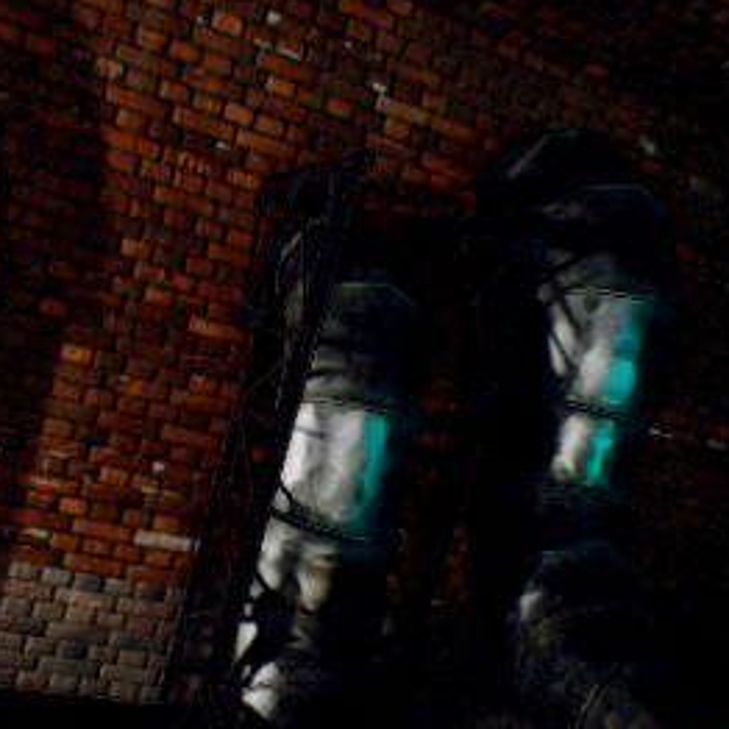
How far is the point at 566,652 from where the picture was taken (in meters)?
3.21

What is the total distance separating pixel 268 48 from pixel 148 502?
2254 millimetres

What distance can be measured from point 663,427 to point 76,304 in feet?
11.2

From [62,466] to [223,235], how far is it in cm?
136

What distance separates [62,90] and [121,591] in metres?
2.40

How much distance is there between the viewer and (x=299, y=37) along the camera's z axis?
14.3 feet

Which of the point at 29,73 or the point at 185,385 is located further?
the point at 185,385

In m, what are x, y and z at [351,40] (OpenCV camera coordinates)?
(-0.08, -1.54, 4.45)

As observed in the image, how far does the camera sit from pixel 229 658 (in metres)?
3.18

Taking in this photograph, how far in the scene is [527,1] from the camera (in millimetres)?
4371

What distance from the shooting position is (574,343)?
12.2 ft

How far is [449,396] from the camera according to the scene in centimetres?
488

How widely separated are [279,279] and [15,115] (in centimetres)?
137

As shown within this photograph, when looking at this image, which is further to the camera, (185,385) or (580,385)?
(185,385)

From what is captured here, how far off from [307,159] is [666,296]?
1789mm

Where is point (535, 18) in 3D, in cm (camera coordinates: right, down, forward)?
(79, -162, 448)

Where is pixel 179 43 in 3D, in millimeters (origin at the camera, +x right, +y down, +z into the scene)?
(-864, -1447, 4155)

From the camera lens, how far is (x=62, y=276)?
408 cm

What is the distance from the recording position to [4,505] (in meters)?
4.10

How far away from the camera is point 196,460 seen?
441 centimetres
